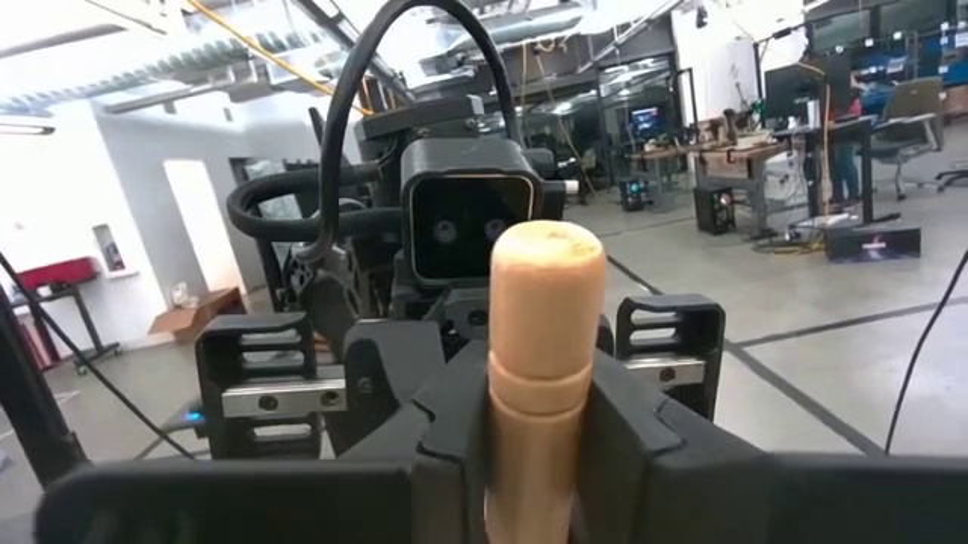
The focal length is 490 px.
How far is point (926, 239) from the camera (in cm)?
362.6
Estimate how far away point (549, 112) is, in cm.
656.5
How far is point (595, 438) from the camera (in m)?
0.083
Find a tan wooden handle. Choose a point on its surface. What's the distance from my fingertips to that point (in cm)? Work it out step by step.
Where the fingertips would meet: pixel (527, 358), depth ≈ 10.9 cm
Tan wooden handle: pixel (549, 254), depth ≈ 7.4 cm
Ahead = object depth - fingertip depth = 7.4 - 10.9 = -3.5 cm
Right of the fingertips ≈ 0.0 cm
Down from the fingertips ≈ -2.2 cm
Straight-line distance = √(ahead² + right² + down²) = √((-3.5)² + 0.0² + (-2.2)²) = 4.1 cm
